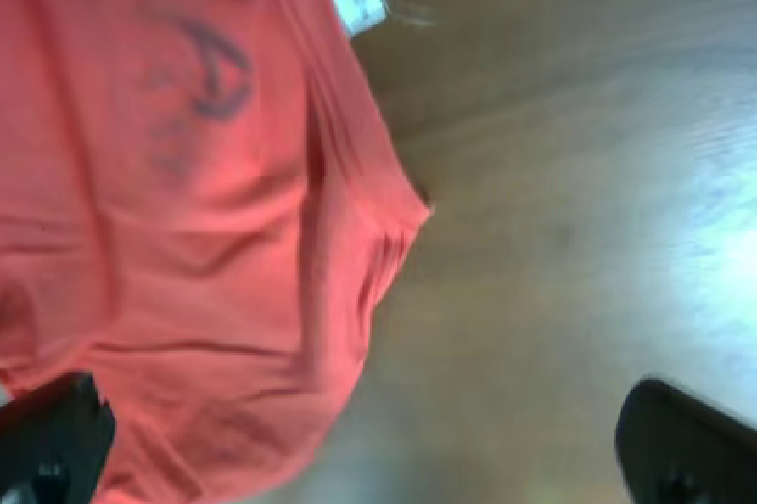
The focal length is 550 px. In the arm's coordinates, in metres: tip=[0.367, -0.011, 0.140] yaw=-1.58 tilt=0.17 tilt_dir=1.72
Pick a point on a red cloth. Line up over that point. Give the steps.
Red cloth: pixel (124, 207)
Where the gripper would land: (426, 183)
Gap right in the image: about -0.147 m
Gap up in the image: about -0.021 m
Image right, in the arm's axes = (cos(yaw), sin(yaw)) = (cos(-1.58), sin(-1.58)) = (-0.009, -1.000)
Image up, in the arm's axes = (-sin(yaw), cos(yaw)) = (1.000, -0.009)
Move = gap right * image right + gap up * image up = -0.147 * (-0.009, -1.000) + (-0.021) * (1.000, -0.009) = (-0.020, 0.147) m
Goal = tip + move = (0.367, -0.011) + (-0.020, 0.147) = (0.347, 0.136) m
Distance to move = sqrt((-0.020)^2 + 0.147^2) = 0.148 m
Lined up before the move (within 0.02 m)? 0.148 >= 0.02, so no
